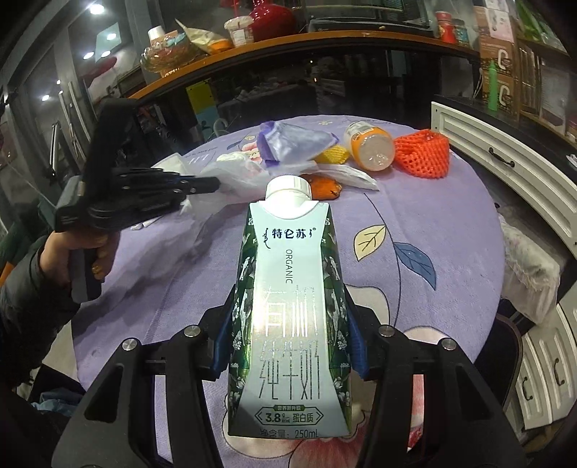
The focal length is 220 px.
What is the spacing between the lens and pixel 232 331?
82 millimetres

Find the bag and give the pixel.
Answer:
(238, 173)

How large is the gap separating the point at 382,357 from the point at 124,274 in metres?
0.32

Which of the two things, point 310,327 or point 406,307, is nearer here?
point 310,327

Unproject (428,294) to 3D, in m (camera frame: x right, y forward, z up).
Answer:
(0.112, 0.147, -0.050)

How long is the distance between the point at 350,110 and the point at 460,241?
1633 mm

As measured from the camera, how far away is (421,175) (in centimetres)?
26.0

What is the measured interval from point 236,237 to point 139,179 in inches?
5.06

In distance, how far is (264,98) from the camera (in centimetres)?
154.5

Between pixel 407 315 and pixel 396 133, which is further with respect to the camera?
pixel 396 133

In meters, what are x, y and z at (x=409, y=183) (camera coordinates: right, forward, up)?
(0.159, 0.257, 0.065)

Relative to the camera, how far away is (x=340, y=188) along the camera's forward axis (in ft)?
0.89

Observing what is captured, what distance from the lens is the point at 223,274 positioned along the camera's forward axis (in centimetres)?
21.3

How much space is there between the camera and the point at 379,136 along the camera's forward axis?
244 millimetres

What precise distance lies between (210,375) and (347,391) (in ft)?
0.16

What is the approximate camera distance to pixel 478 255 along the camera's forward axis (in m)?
0.15

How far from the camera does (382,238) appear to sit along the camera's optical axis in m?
0.20

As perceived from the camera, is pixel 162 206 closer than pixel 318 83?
Yes
